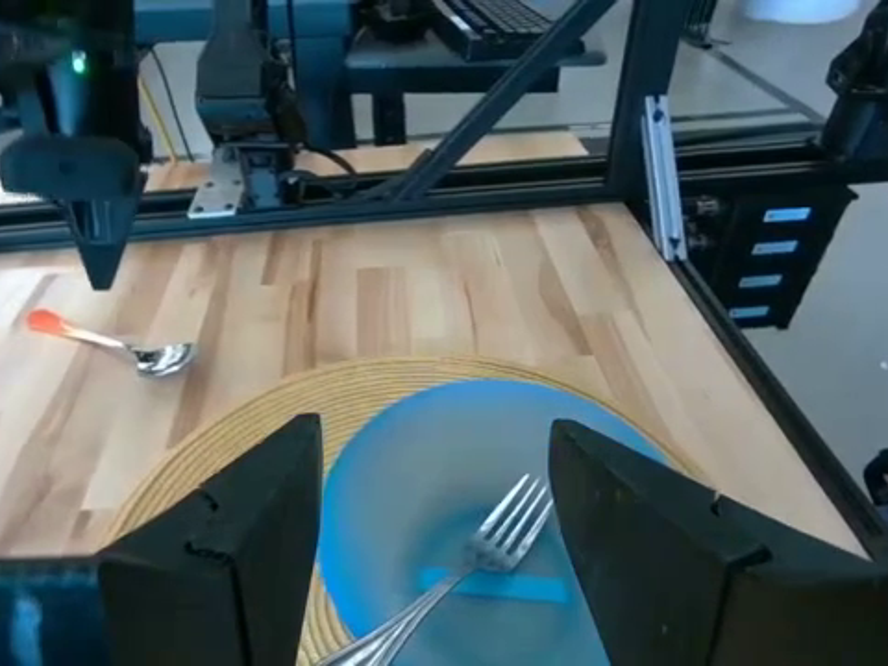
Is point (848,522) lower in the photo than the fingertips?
Yes.
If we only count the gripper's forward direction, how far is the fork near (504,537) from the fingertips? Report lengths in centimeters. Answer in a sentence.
The forward distance from the fingertips along the approach axis to the fork near (504,537) is 17.7 cm.
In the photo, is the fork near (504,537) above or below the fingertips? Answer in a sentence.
The fork near (504,537) appears below the fingertips in the photo.
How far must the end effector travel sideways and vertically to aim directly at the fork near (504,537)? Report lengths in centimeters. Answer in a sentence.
Centering the claw on the fork near (504,537) means moving it 5.3 cm right and 16.1 cm down.
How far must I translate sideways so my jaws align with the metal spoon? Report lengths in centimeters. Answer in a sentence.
Lining my fingers up with the metal spoon takes a sideways move of 18.6 cm left.
